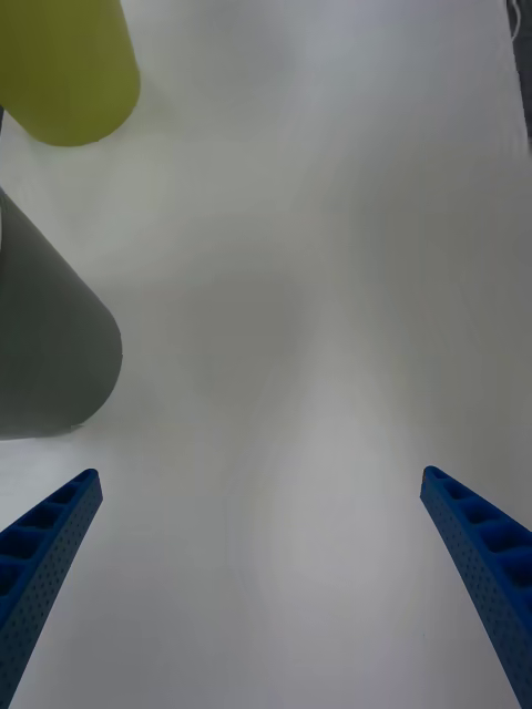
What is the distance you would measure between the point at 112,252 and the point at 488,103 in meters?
0.45

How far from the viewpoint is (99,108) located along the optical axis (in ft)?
1.53

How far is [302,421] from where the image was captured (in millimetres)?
407

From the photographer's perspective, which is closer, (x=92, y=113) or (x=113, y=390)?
(x=113, y=390)

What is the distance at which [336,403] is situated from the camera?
0.41 metres

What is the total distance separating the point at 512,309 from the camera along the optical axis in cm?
42.2

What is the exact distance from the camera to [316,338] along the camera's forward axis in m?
0.43

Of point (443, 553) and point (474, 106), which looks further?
point (474, 106)

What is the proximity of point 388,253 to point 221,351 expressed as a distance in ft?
0.65

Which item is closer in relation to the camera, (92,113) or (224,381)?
(224,381)

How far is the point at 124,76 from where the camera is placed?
472 mm

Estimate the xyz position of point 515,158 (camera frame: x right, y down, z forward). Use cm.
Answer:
(27.0, -21.3, 46.3)

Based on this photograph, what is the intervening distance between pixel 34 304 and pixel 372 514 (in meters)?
0.32

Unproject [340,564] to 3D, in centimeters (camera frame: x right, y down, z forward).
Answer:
(6.6, 18.0, 37.5)

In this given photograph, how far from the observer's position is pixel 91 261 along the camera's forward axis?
0.47 metres

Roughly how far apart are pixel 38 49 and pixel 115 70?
0.09 meters

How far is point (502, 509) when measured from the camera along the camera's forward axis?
1.244ft
